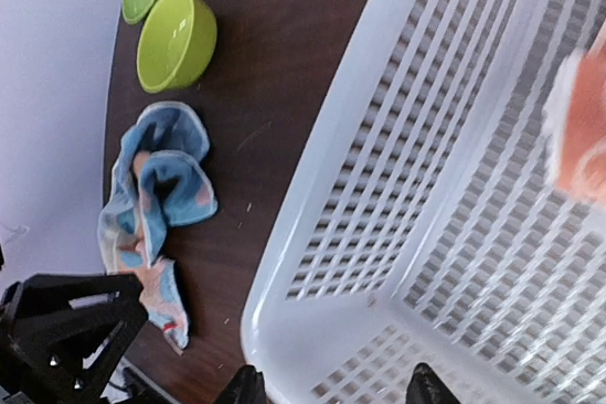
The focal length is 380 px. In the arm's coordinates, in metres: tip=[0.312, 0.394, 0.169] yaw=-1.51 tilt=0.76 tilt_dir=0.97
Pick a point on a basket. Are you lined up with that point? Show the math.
Basket: at (424, 244)
Going straight down, the gripper lands at: (483, 271)
Gap right in the picture ≈ -0.040 m
Gap up in the picture ≈ 0.015 m
Picture right, in the arm's axes = (cos(yaw), sin(yaw)) = (cos(-1.51), sin(-1.51)) = (0.061, -0.998)
Picture up, in the arm's axes = (-sin(yaw), cos(yaw)) = (0.998, 0.061)
Move = gap right × picture right + gap up × picture up = -0.040 × (0.061, -0.998) + 0.015 × (0.998, 0.061) = (0.013, 0.041) m
Target = tip + move = (0.312, 0.394) + (0.013, 0.041) = (0.325, 0.435) m
Distance to move = √(0.013² + 0.041²) = 0.043 m
Lined up (within 0.02 m)? 0.043 ≥ 0.02, so no
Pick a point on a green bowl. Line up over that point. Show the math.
Green bowl: at (179, 35)
Going straight down, the gripper lands at: (483, 271)
Gap right in the picture ≈ -0.302 m
Gap up in the picture ≈ 0.232 m
Picture right, in the arm's axes = (cos(yaw), sin(yaw)) = (cos(-1.51), sin(-1.51)) = (0.061, -0.998)
Picture up, in the arm's axes = (-sin(yaw), cos(yaw)) = (0.998, 0.061)
Move = gap right × picture right + gap up × picture up = -0.302 × (0.061, -0.998) + 0.232 × (0.998, 0.061) = (0.213, 0.316) m
Target = tip + move = (0.312, 0.394) + (0.213, 0.316) = (0.525, 0.710) m
Distance to move = √(0.213² + 0.316²) = 0.381 m
Lined up before the move (within 0.02 m)? 0.381 ≥ 0.02, so no
